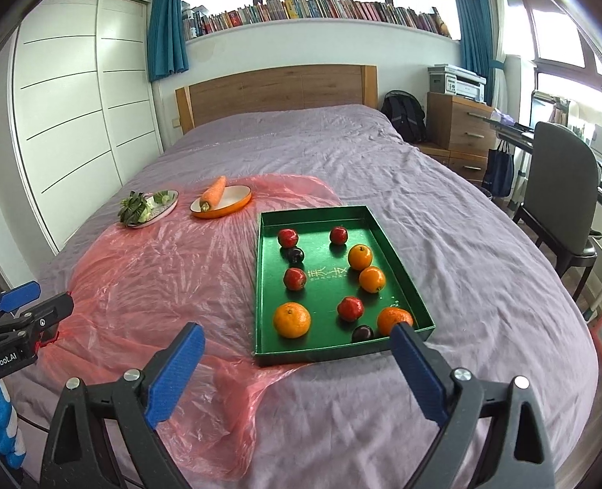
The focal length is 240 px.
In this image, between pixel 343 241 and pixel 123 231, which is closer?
pixel 343 241

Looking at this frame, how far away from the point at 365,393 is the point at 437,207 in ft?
1.570

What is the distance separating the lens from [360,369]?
243mm

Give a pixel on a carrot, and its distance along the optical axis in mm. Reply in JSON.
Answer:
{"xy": [213, 194], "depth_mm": 586}

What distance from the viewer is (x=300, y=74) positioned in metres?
1.459

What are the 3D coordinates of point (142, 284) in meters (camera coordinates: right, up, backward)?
(-0.300, -0.072, -0.380)

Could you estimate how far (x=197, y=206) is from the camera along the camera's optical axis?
0.606 m

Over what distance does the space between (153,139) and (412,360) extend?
2.238 meters

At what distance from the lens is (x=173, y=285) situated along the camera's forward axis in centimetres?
37.0

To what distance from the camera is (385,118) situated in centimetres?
138.1

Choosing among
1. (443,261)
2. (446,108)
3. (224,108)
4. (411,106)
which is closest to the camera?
(443,261)

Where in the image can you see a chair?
(562, 182)

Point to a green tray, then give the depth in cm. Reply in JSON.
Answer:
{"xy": [265, 299], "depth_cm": 33.6}

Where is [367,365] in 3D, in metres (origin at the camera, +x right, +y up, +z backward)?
(0.078, -0.139, -0.246)

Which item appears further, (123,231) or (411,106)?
(411,106)

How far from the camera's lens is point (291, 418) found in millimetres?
198

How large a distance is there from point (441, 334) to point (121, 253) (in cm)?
65.3

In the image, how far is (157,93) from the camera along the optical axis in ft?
4.915

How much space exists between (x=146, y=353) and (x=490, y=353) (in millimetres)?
466

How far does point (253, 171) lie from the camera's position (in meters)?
0.797
